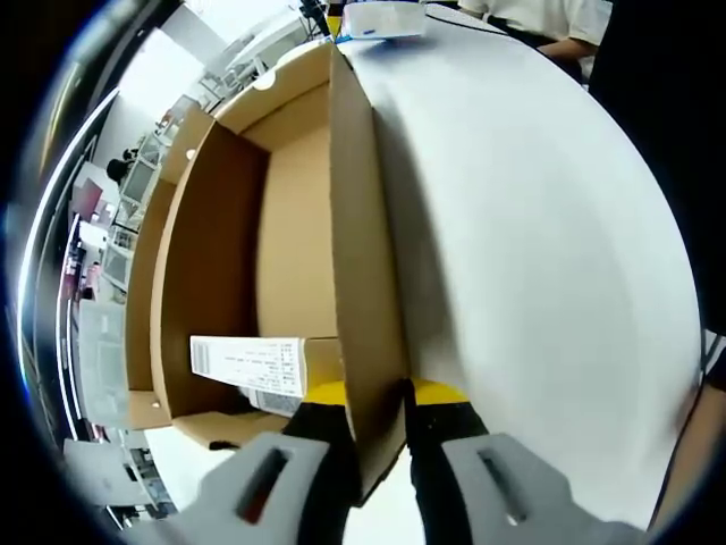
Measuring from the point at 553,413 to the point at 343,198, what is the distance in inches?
6.97

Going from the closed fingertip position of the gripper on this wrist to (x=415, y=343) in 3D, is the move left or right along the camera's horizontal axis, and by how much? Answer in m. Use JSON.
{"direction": "right", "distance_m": 0.027}

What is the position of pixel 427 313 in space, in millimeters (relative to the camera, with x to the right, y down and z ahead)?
(32, 24, 151)

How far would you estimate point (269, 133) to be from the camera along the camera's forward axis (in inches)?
8.68

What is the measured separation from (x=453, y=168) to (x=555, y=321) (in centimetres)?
13.3

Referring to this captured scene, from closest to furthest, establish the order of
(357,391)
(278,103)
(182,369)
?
(357,391), (182,369), (278,103)

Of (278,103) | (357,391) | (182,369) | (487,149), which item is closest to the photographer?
(357,391)

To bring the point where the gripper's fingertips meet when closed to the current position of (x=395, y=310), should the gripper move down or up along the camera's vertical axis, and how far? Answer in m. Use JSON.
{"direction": "up", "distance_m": 0.030}

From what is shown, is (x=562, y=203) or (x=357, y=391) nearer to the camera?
(x=357, y=391)

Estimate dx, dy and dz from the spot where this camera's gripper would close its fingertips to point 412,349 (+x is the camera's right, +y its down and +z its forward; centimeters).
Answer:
(2.5, -0.3, 2.5)

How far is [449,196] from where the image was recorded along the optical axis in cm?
16.2

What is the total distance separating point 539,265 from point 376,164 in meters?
0.138

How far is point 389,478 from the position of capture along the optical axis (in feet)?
0.426

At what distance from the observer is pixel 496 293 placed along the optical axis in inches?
5.43

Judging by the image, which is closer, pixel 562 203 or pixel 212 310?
pixel 562 203

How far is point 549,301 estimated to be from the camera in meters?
0.123

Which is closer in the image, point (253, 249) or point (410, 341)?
point (410, 341)

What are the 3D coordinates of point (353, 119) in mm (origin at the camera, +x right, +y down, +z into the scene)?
(-16, -102, 133)

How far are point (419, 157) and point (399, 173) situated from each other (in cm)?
2.2

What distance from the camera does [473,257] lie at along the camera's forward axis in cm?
14.8

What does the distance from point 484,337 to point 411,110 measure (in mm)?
212

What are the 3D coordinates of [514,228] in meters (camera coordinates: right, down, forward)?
(0.092, -0.032, 0.141)

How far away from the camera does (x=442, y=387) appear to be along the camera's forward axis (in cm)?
9.4

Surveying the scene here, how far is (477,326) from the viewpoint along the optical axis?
13.8cm

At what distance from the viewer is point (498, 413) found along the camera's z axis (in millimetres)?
119

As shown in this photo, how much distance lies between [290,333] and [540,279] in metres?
0.187

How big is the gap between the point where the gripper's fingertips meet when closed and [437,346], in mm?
45
